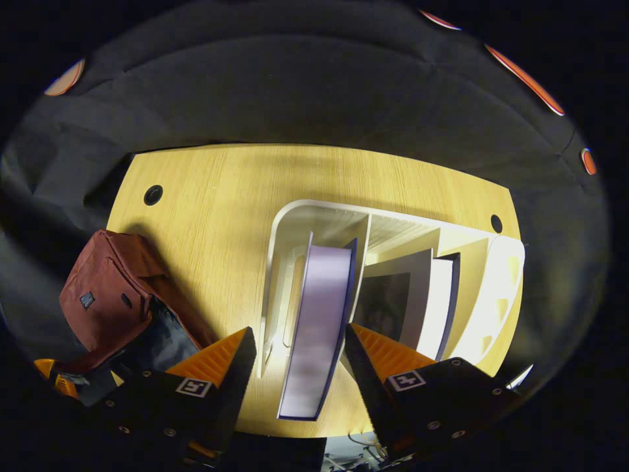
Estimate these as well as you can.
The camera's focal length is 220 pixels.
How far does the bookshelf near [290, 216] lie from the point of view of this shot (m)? roughly 0.191m
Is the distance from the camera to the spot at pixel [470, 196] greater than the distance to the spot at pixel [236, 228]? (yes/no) yes
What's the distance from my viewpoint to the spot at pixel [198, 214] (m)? roughly 0.364m
